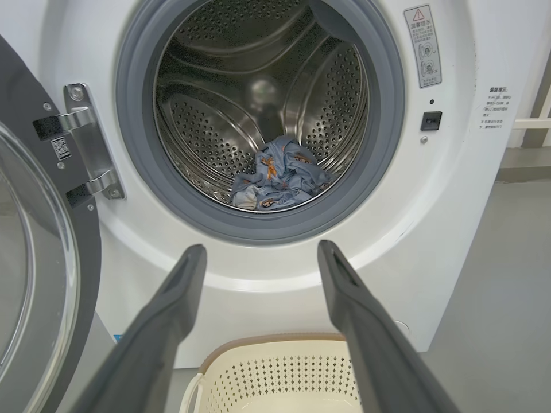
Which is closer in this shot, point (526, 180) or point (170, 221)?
point (170, 221)

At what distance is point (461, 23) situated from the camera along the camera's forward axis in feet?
0.841

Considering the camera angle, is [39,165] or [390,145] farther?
[390,145]

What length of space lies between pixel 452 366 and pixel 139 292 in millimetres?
554

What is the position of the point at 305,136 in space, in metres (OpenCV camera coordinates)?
(0.067, -0.157, 0.631)

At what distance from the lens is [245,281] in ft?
1.399

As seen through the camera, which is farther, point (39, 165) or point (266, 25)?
point (266, 25)

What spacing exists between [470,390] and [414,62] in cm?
53.0

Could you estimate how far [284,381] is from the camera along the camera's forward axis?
481mm

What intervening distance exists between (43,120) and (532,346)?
82.8cm

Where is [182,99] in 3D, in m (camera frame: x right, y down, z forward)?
(-0.184, -0.212, 0.546)

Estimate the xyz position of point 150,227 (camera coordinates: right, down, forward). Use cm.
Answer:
(-16.7, 2.8, 37.2)

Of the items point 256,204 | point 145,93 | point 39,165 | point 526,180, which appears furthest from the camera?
point 526,180

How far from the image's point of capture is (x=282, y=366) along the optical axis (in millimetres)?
467

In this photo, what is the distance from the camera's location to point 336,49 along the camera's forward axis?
0.532 metres

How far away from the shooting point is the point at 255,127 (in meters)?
0.627

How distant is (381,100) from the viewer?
300 mm

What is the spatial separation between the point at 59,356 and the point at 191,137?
0.447 m

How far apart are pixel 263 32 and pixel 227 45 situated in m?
0.071

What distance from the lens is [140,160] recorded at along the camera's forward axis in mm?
324

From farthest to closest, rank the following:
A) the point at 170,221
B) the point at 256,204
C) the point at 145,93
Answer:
1. the point at 256,204
2. the point at 170,221
3. the point at 145,93

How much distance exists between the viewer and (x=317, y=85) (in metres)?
0.582

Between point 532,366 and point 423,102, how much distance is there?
538 millimetres
